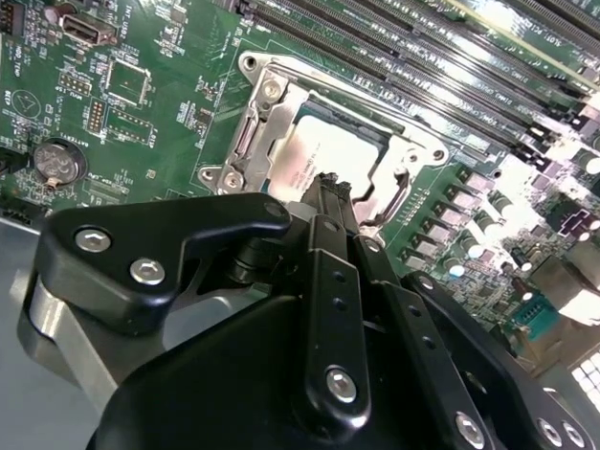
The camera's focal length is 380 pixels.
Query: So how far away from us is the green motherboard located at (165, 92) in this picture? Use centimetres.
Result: 16.3
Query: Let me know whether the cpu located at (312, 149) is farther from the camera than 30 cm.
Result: No.
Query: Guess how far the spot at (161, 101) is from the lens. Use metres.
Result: 0.165
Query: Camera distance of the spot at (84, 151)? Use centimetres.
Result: 17.7
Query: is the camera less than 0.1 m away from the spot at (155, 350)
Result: Yes.
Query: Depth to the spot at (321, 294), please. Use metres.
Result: 0.083
